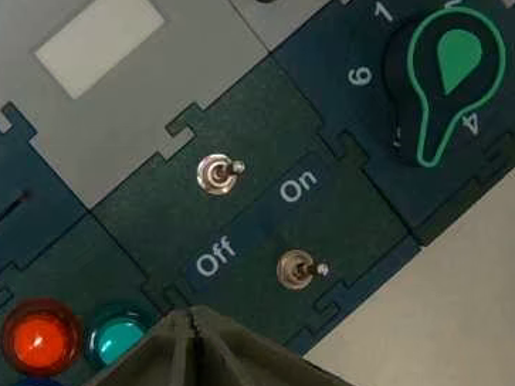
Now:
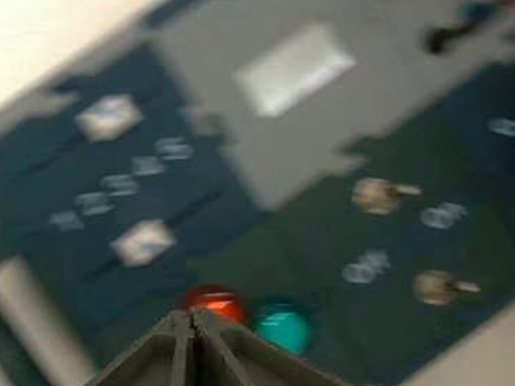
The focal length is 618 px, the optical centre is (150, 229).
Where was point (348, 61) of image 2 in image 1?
[158, 21]
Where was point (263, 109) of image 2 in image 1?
[65, 90]
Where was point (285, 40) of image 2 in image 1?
[81, 6]
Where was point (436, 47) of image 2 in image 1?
out of view
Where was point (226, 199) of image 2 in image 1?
[37, 200]
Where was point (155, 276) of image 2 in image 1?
out of view
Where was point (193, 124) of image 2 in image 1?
out of view
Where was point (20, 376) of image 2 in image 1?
out of view
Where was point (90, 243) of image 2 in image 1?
out of view
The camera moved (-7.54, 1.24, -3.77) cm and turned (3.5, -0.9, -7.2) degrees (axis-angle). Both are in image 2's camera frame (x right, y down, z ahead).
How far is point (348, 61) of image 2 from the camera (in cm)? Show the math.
Same point in image 1: (158, 21)
Lens distortion: small
Without the rotation = (158, 21) rotated by (-3.5, 0.9, 7.2) degrees = (191, 65)
Disparity in x = 191 - 348 = -157 px
Pixels from centre = 191 - 150 = 41 px
Depth = (focal length * move right - pixels from centre * move ahead) / disparity = (618 * (-7.54) - 41 * (-3.77)) / (-157) = (-4659.72 - (-154.57)) / (-157) = -4505.15 / (-157) = 28.7 cm
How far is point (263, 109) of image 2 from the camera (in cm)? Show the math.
Same point in image 1: (65, 90)
Lens distortion: small
Without the rotation = (65, 90) rotated by (-3.5, 0.9, 7.2) degrees = (91, 121)
Disparity in x = 91 - 263 = -172 px
Pixels from centre = 91 - 150 = -59 px
Depth = (focal length * move right - pixels from centre * move ahead) / disparity = (618 * (-7.54) - (-59) * (-3.77)) / (-172) = (-4659.72 - 222.43) / (-172) = -4882.15 / (-172) = 28.4 cm
